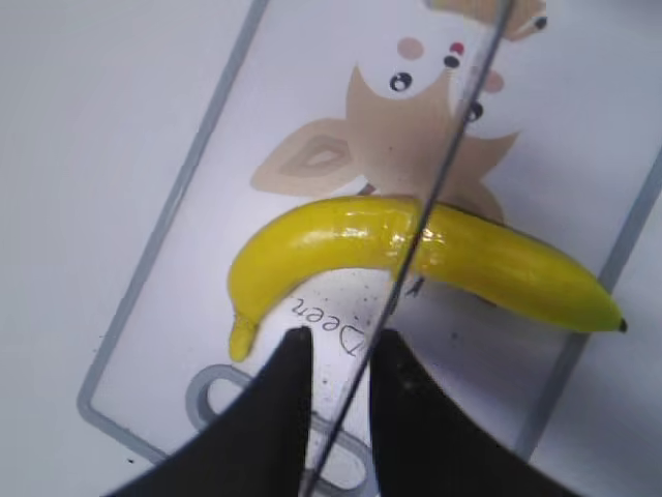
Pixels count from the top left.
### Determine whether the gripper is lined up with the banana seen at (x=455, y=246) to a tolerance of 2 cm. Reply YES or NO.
NO

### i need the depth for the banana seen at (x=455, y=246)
Roughly 21.9 cm.

